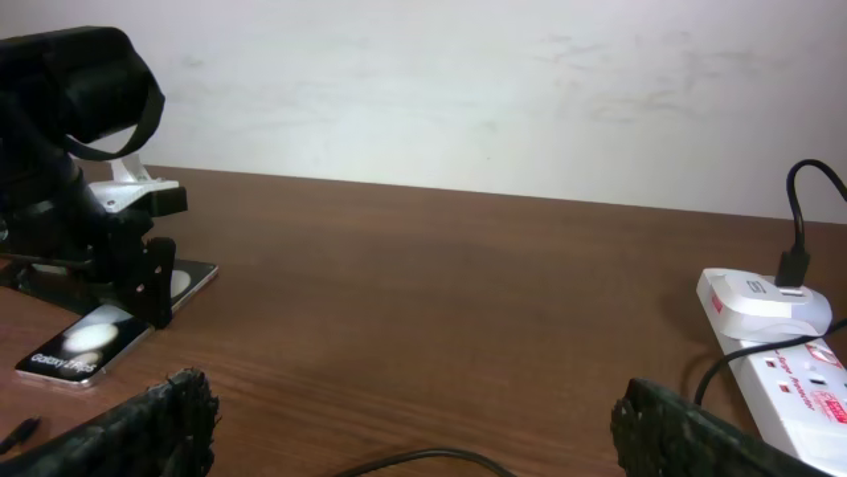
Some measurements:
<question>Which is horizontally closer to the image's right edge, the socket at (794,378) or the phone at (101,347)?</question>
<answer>the socket</answer>
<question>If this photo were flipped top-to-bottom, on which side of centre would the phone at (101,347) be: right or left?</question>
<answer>left</answer>
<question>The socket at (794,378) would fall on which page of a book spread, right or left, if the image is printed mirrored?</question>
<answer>left</answer>
